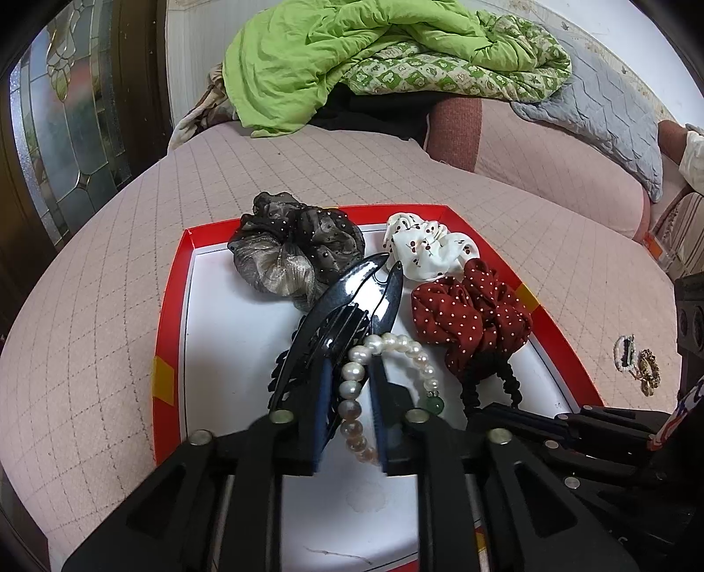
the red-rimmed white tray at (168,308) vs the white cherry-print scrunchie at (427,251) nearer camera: The red-rimmed white tray
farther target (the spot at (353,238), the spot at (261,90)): The spot at (261,90)
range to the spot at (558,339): 16 cm
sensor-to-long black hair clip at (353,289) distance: 14 cm
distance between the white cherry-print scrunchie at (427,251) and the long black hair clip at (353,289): 7 cm
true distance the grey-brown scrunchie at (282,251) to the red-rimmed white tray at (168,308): 9 cm
